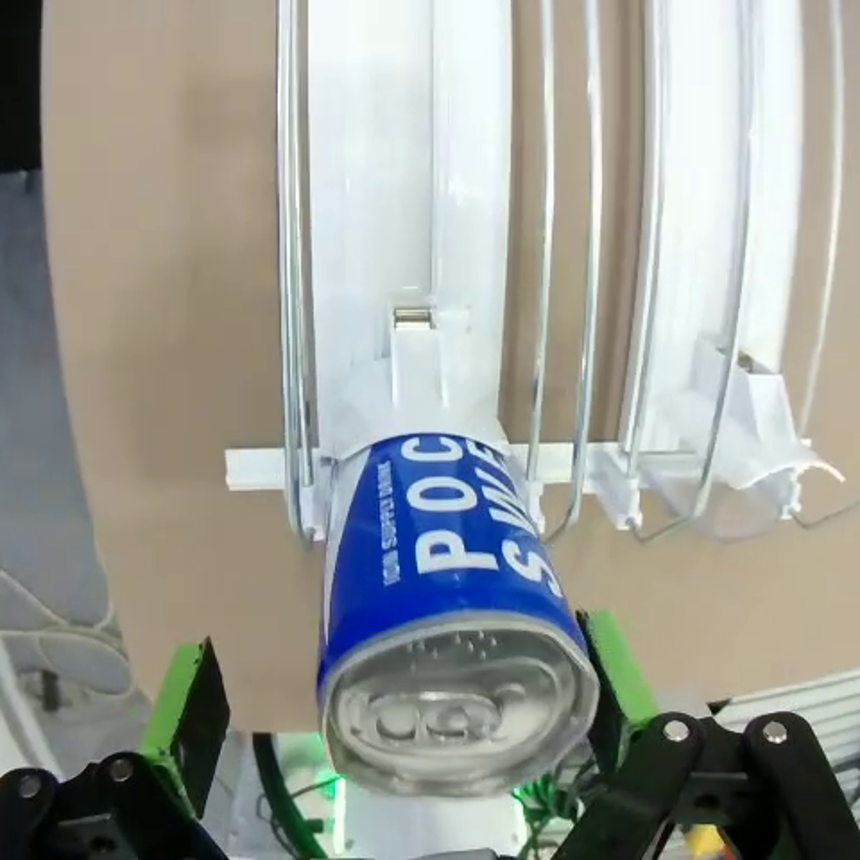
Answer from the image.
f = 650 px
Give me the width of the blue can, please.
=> 45 millimeters.
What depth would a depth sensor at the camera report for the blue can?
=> 106 millimeters.
